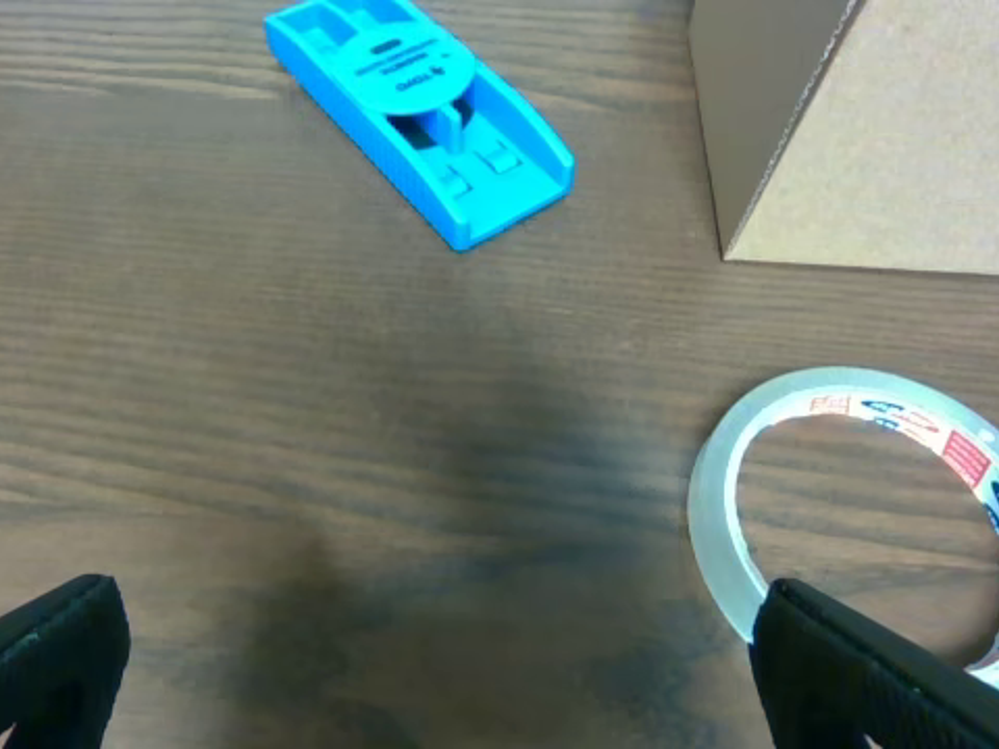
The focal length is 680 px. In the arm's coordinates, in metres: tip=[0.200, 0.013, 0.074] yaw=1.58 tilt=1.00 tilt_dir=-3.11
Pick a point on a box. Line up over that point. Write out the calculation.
Box: at (898, 111)
Where the gripper would land: (436, 687)
Gap right in the image ≈ 0.119 m
Gap up in the image ≈ 0.129 m
Image right, in the arm's axes = (cos(yaw), sin(yaw)) = (cos(1.58), sin(1.58)) = (-0.009, 1.000)
Image up, in the arm's axes = (-sin(yaw), cos(yaw)) = (-1.000, -0.009)
Move = gap right · image right + gap up · image up = 0.119 · (-0.009, 1.000) + 0.129 · (-1.000, -0.009) = (-0.130, 0.118) m
Goal = tip + move = (0.200, 0.013) + (-0.130, 0.118) = (0.070, 0.131) m
Distance to move = √((-0.130)² + 0.118²) = 0.176 m
Lined up before the move (within 0.02 m)? 0.176 ≥ 0.02, so no
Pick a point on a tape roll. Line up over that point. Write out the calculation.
Tape roll: at (875, 396)
Where the gripper would land: (436, 687)
Gap right in the image ≈ 0.127 m
Gap up in the image ≈ 0.077 m
Image right, in the arm's axes = (cos(yaw), sin(yaw)) = (cos(1.58), sin(1.58)) = (-0.009, 1.000)
Image up, in the arm's axes = (-sin(yaw), cos(yaw)) = (-1.000, -0.009)
Move = gap right · image right + gap up · image up = 0.127 · (-0.009, 1.000) + 0.077 · (-1.000, -0.009) = (-0.078, 0.126) m
Goal = tip + move = (0.200, 0.013) + (-0.078, 0.126) = (0.122, 0.139) m
Distance to move = √((-0.078)² + 0.126²) = 0.148 m
Lined up before the move (within 0.02 m)? 0.148 ≥ 0.02, so no
